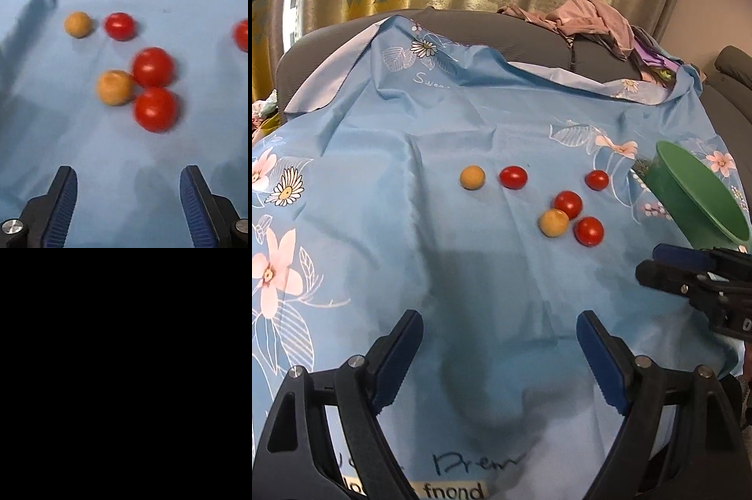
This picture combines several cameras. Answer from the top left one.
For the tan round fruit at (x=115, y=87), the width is 27 mm.
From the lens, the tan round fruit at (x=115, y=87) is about 194 mm away.
